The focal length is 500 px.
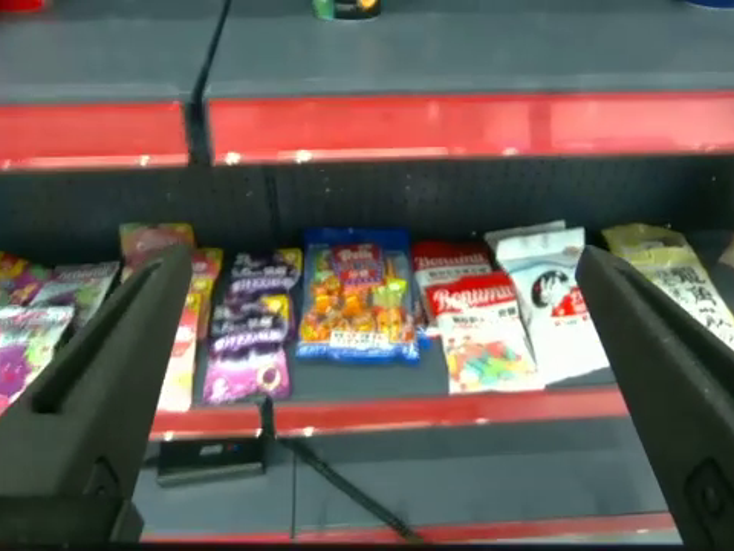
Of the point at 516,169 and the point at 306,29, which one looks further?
the point at 516,169

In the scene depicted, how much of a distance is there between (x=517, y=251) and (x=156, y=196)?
535 millimetres

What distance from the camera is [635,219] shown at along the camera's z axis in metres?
0.84

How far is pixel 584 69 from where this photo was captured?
1.148 ft

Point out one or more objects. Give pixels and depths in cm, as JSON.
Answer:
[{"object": "bags", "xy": [350, 299], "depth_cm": 69.0}]

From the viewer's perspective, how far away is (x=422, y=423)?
0.64m

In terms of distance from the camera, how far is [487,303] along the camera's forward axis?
0.68 meters

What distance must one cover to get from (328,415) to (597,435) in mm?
661

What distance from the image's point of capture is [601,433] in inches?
40.09

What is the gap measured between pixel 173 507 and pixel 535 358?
68.0cm

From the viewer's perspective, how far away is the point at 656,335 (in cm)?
9.8

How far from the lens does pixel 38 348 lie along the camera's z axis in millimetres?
636

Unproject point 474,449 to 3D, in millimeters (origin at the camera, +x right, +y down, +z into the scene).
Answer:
(212, 342, 985)

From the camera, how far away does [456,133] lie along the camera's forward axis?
13.40 inches

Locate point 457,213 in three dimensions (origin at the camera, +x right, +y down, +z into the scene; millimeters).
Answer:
(142, -96, 794)

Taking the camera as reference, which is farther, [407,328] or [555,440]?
[555,440]

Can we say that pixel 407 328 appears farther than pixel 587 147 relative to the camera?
Yes

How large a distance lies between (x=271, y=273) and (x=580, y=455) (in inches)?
27.85
